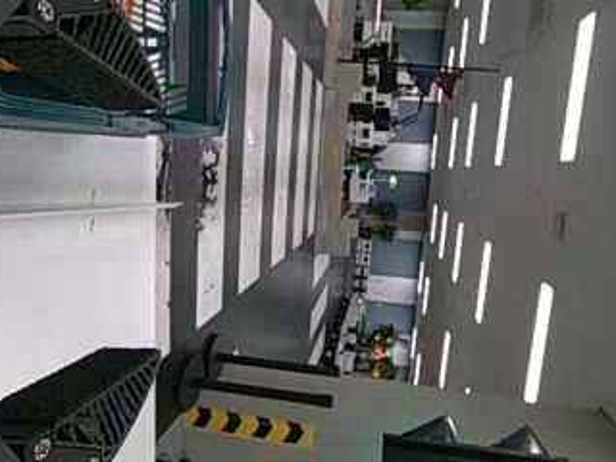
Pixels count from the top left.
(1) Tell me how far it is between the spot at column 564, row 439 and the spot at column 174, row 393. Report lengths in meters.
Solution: roughly 2.343 meters
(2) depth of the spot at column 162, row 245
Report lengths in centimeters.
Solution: roughly 213.9 centimeters
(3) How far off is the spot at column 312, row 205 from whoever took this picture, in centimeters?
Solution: roughly 626.7 centimeters
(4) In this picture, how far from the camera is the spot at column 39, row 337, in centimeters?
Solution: roughly 44.4 centimeters
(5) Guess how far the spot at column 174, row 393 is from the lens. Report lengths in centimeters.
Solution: roughly 240.5 centimeters
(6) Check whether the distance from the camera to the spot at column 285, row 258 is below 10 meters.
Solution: yes
